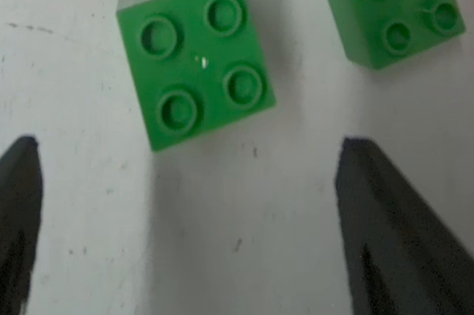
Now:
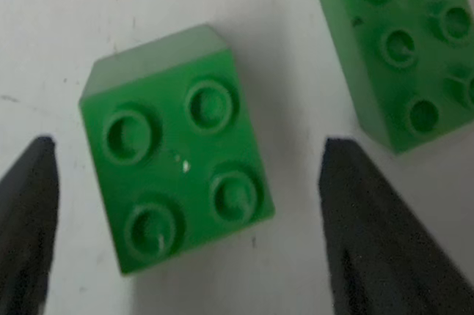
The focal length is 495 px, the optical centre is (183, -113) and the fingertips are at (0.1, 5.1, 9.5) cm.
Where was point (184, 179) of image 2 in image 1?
[203, 73]
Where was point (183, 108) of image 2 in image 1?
[202, 15]
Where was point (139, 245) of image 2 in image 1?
[168, 123]
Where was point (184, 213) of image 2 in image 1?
[203, 99]
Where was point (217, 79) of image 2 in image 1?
out of view
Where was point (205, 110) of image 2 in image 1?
[219, 18]
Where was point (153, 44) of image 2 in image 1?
out of view
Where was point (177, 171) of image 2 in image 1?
[197, 67]
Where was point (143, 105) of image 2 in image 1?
[169, 14]
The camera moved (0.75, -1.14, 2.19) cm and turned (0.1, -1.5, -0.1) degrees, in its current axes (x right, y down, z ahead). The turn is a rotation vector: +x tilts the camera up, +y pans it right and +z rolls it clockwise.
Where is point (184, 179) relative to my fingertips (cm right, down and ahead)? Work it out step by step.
Match in image 1: (203, 73)
Lens distortion: small
Without the rotation = (203, 73) rotated by (-0.1, 1.5, 0.1) degrees = (216, 74)
Parallax in y = 74 - 179 = -105 px
Pixels from centre = 74 - (-113) = 187 px
Depth = (focal length · move down - pixels from centre · move ahead) / parallax = (495 · (-1.14) - 187 · 2.19) / (-105) = (-564.3 - 409.53) / (-105) = -973.83 / (-105) = 9.3 cm
Right of the camera ≈ 0.0 cm
Down from the camera ≈ 5.1 cm
Offset = (right, down, depth) - fingertips = (0.0, 5.1, 9.3) - (0.1, 5.1, 9.5) = (-0.1, 0.0, -0.2) cm
Is that point where the fingertips would close? yes
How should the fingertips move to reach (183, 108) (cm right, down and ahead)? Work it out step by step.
Match in image 1: (202, 15)
Lens distortion: small
Without the rotation = (202, 15) rotated by (-0.1, 1.5, 0.1) degrees = (215, 16)
Parallax in y = 16 - 108 = -92 px
Pixels from centre = 16 - (-113) = 129 px
Depth = (focal length · move down - pixels from centre · move ahead) / parallax = (495 · (-1.14) - 129 · 2.19) / (-92) = (-564.3 - 282.51) / (-92) = -846.81 / (-92) = 9.2 cm
Right of the camera ≈ 0.0 cm
Down from the camera ≈ 3.8 cm
Offset = (right, down, depth) - fingertips = (0.0, 3.8, 9.2) - (0.1, 5.1, 9.5) = (-0.1, -1.3, -0.3) cm
Is that point where the fingertips would close? maybe
